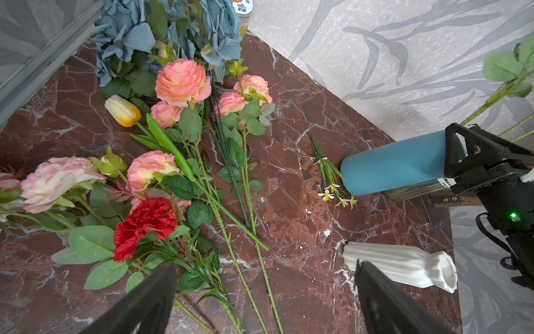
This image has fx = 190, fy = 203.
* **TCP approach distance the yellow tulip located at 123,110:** 20.7 centimeters
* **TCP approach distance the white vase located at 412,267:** 14.0 centimeters
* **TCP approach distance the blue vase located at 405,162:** 25.5 centimeters
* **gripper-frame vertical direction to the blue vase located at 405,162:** down
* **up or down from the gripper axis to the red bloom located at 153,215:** down
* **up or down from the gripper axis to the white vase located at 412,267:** down
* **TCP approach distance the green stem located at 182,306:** 8.7 centimeters
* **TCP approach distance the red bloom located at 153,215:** 10.3 centimeters
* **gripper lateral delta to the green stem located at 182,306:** left by 11.6 centimeters
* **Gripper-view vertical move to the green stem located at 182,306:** down
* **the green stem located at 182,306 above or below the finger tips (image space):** below
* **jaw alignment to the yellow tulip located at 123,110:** left by 20.2 centimeters, up by 3.4 centimeters
